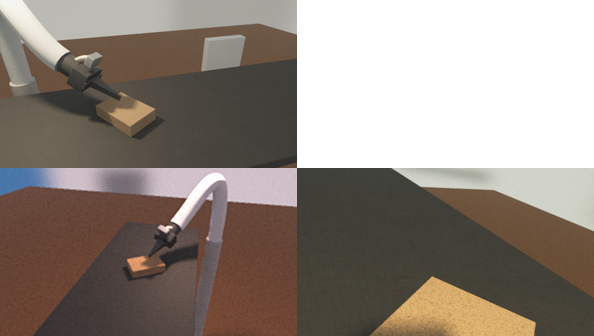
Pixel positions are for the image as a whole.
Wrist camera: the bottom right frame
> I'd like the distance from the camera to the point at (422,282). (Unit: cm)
Roughly 25.9 cm from the viewpoint.
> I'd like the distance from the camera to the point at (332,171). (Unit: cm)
Roughly 70.1 cm from the viewpoint.
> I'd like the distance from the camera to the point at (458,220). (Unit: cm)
Roughly 47.9 cm from the viewpoint.
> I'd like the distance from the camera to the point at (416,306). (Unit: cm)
Roughly 17.2 cm from the viewpoint.
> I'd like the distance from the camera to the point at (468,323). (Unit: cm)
Roughly 16.5 cm from the viewpoint.
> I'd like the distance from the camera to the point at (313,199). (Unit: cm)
Roughly 44.4 cm from the viewpoint.
